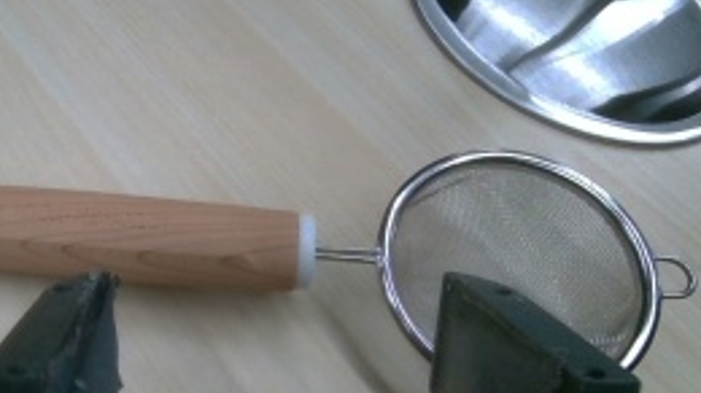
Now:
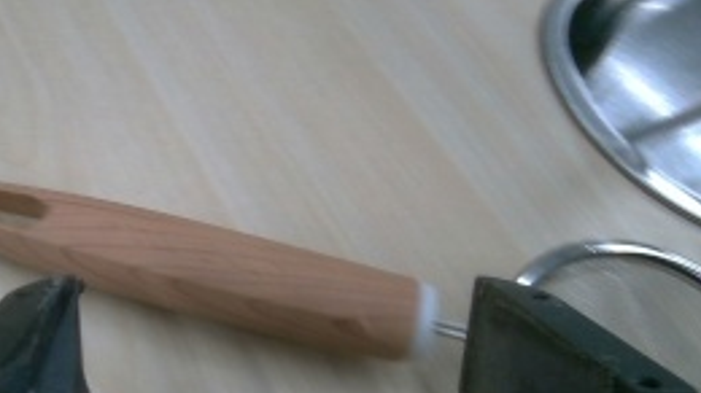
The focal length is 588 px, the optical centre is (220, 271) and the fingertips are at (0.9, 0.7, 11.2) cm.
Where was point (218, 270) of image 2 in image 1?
[103, 229]
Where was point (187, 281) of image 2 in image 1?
[76, 245]
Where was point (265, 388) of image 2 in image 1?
[172, 338]
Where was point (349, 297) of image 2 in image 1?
[232, 236]
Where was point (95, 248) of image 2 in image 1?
out of view
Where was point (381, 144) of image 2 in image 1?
[263, 99]
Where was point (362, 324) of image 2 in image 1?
[247, 258]
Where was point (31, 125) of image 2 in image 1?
out of view
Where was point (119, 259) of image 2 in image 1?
[9, 235]
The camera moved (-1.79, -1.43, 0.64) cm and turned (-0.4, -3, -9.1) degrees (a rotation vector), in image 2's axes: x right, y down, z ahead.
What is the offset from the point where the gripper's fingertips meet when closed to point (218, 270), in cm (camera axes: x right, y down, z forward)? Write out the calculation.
Match in image 1: (103, 229)
Lens distortion: small
Corrected for the turn = (103, 229) rotated by (0.4, 3, 9.1) degrees = (143, 210)
Disparity in x = 143 − 218 = -75 px
Pixels from centre = 143 − 220 = -77 px
Depth = (focal length × move right − pixels from centre × move ahead) / disparity = (588 × (-1.79) − (-77) × 0.64) / (-75) = (-1052.52 − (-49.28)) / (-75) = -1003.24 / (-75) = 13.4 cm
Right of the camera = (x − centre x) × depth / focal length = (218 − 220) × 13.4 / 588 = 0.0 cm
Down from the camera = (y − centre y) × depth / focal length = (270 − 271) × 13.4 / 588 = 0.0 cm
From the fingertips = (right, down, depth) − fingertips = (0.0, 0.0, 13.4) − (0.9, 0.7, 11.2) = (-0.9, -0.7, 2.2) cm
Would the fingertips close on that exact spot? no
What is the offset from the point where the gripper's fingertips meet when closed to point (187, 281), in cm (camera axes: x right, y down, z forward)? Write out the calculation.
Match in image 1: (76, 245)
Lens distortion: small
Corrected for the turn = (76, 245) rotated by (0.4, 3, 9.1) degrees = (114, 221)
Disparity in x = 114 − 187 = -73 px
Pixels from centre = 114 − 220 = -106 px
Depth = (focal length × move right − pixels from centre × move ahead) / disparity = (588 × (-1.79) − (-106) × 0.64) / (-73) = (-1052.52 − (-67.84)) / (-73) = -984.68 / (-73) = 13.5 cm
Right of the camera = (x − centre x) × depth / focal length = (187 − 220) × 13.5 / 588 = -0.8 cm
Down from the camera = (y − centre y) × depth / focal length = (281 − 271) × 13.5 / 588 = 0.2 cm
From the fingertips = (right, down, depth) − fingertips = (-0.8, 0.2, 13.5) − (0.9, 0.7, 11.2) = (-1.7, -0.5, 2.3) cm
Would the fingertips close on that exact spot? no
